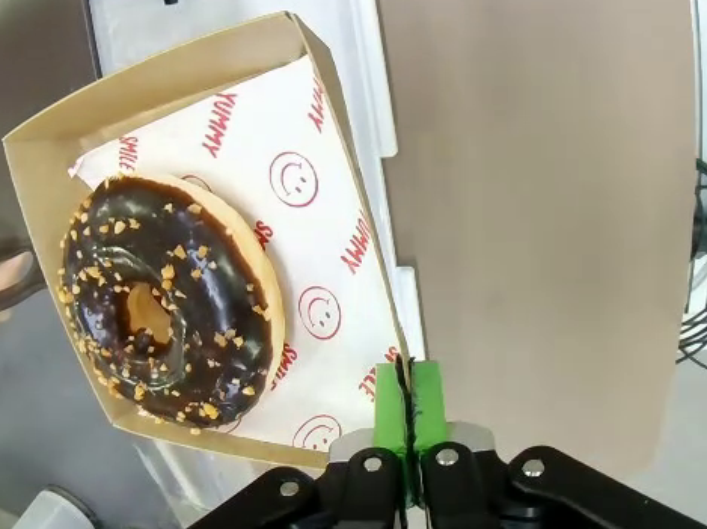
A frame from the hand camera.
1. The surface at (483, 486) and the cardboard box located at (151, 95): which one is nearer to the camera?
surface at (483, 486)
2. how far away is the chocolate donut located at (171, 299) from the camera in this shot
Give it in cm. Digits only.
15
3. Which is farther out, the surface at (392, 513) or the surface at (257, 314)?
surface at (257, 314)
